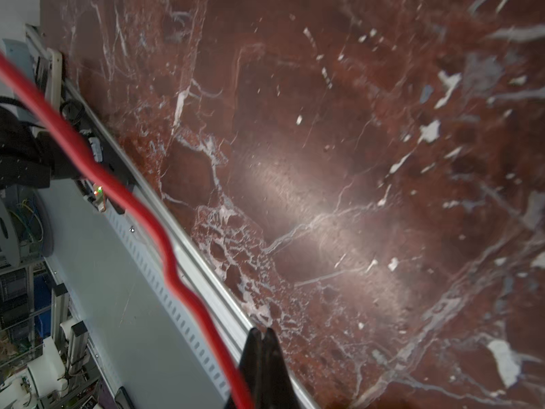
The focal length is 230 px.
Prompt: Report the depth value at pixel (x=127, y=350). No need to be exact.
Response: approx. 0.44 m

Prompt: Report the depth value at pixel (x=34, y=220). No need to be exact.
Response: approx. 0.57 m

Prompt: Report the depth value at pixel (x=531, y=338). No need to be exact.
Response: approx. 0.14 m

